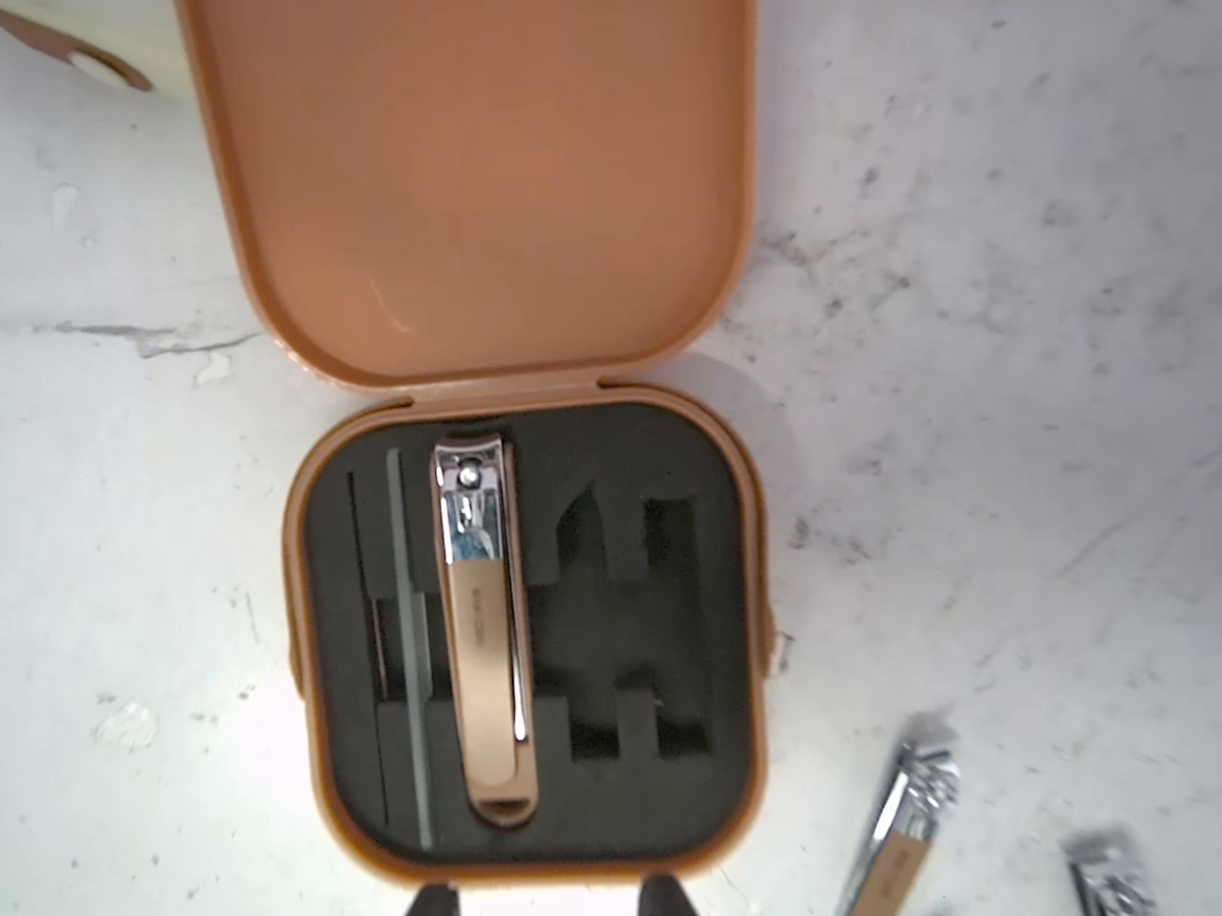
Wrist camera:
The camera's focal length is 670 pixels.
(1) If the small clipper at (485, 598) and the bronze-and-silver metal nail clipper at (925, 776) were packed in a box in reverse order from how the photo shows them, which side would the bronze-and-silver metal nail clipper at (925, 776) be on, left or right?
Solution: Left.
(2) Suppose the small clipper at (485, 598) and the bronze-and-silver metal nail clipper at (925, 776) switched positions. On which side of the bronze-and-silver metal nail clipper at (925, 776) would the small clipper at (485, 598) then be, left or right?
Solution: Right.
